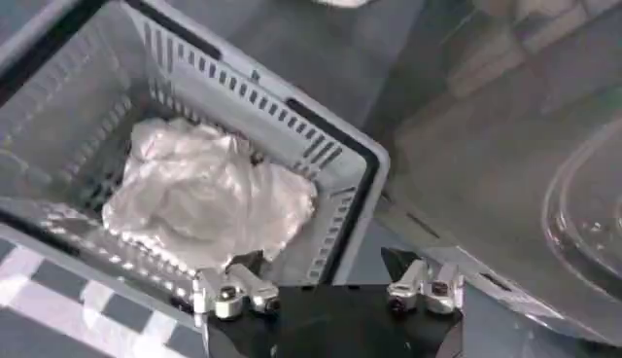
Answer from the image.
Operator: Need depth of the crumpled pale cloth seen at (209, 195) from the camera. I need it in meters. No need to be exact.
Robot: The crumpled pale cloth seen at (209, 195) sits about 0.47 meters away.
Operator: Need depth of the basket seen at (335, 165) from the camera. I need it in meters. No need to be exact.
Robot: The basket seen at (335, 165) sits about 0.46 meters away.
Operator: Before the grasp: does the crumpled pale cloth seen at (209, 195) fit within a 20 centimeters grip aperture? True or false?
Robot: false
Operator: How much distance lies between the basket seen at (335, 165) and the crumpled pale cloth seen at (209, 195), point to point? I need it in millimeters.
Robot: It's about 190 millimeters.
